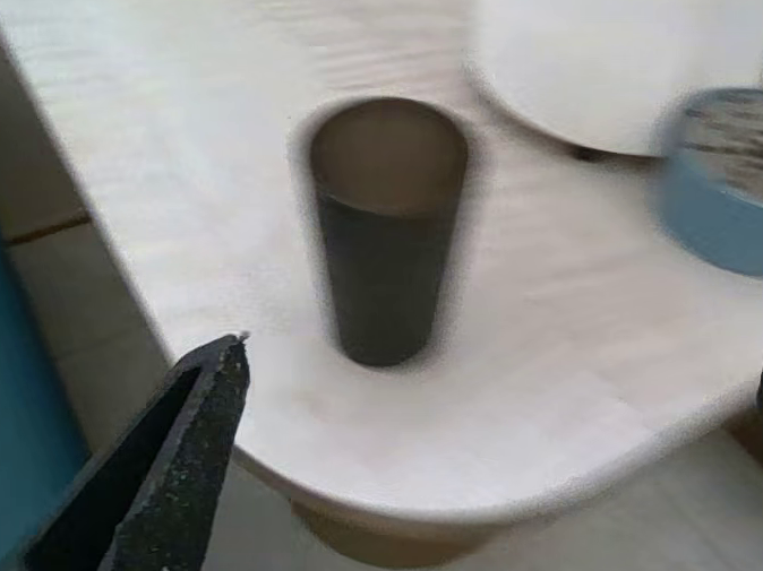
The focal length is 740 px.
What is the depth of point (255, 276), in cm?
43.3
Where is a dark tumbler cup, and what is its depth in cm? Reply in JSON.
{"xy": [387, 145], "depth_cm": 33.4}
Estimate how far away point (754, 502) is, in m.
1.15
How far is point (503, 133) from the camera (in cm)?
53.6
